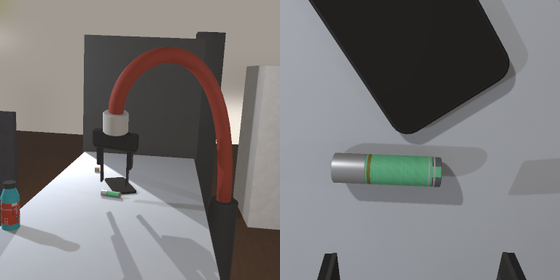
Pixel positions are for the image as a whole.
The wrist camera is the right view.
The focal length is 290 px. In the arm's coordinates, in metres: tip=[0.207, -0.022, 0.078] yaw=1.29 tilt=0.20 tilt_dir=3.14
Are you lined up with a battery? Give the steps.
Battery: at (387, 170)
Going straight down, the gripper lands at: (418, 207)
Offset right in the picture ~ -0.020 m
Offset up in the picture ~ 0.033 m
Picture right, in the arm's axes = (cos(yaw), sin(yaw)) = (cos(1.29), sin(1.29)) = (0.277, 0.961)
Picture up, in the arm's axes = (-sin(yaw), cos(yaw)) = (-0.961, 0.277)
Move = offset right * picture right + offset up * picture up = -0.020 * (0.277, 0.961) + 0.033 * (-0.961, 0.277) = (-0.037, -0.010) m
Target = tip + move = (0.207, -0.022) + (-0.037, -0.010) = (0.170, -0.032) m
Length of the move = sqrt((-0.037)**2 + (-0.010)**2) = 0.038 m
Lined up (within 0.02 m)? 0.038 >= 0.02, so no
